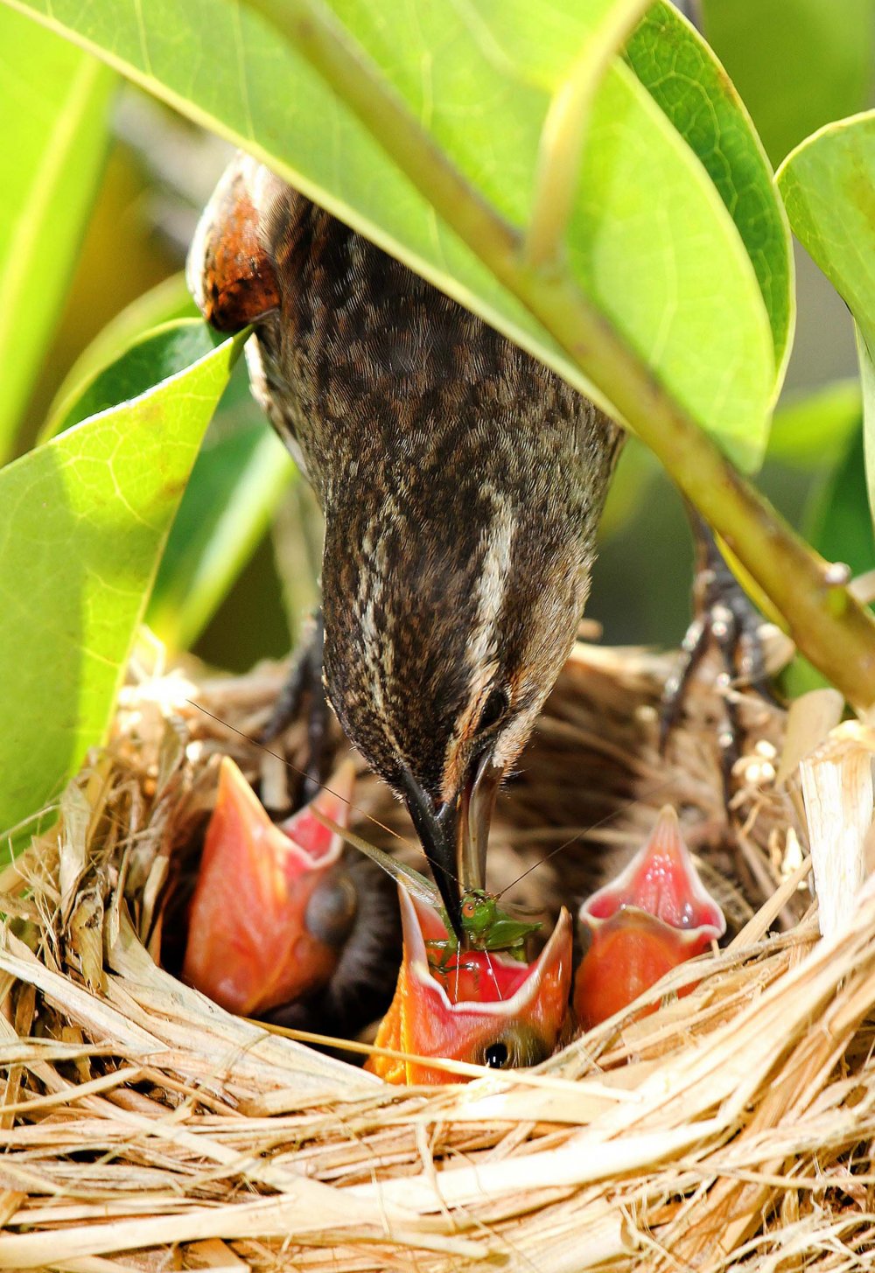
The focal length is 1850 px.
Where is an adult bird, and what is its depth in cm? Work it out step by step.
Location: (418, 498)
Opposite edges: (252, 161), (481, 880)
Apparent span = sqrt((481 - 252)**2 + (880 - 161)**2) = 755 px
Physical span ~ 11.0 cm
Distance = focal length * physical span / apparent span = 1850 * 11.0 / 755 = 27.0 cm
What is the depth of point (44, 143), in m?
0.281
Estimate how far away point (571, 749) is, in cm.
33.5
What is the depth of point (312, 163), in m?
0.203
